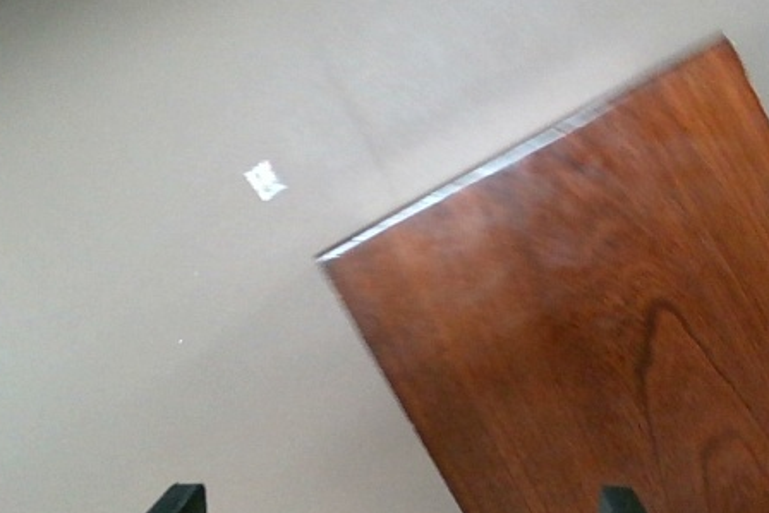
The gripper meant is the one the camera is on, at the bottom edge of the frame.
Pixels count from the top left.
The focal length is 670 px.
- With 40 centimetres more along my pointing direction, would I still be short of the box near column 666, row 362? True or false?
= false
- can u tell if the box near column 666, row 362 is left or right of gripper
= right
